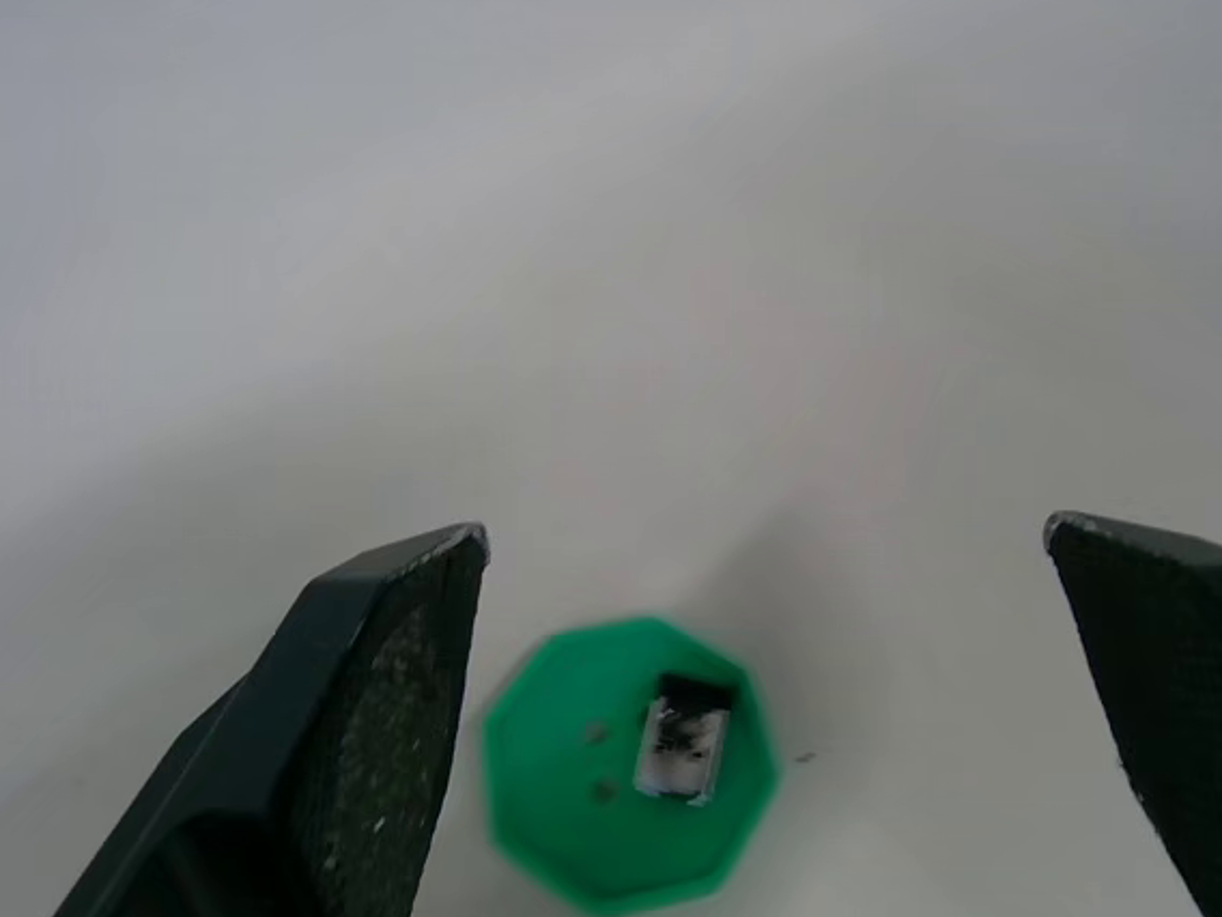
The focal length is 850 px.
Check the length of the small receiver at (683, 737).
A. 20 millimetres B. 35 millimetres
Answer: A
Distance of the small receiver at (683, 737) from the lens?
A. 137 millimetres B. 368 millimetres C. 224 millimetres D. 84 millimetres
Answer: A
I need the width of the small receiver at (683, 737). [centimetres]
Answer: 1.3 centimetres
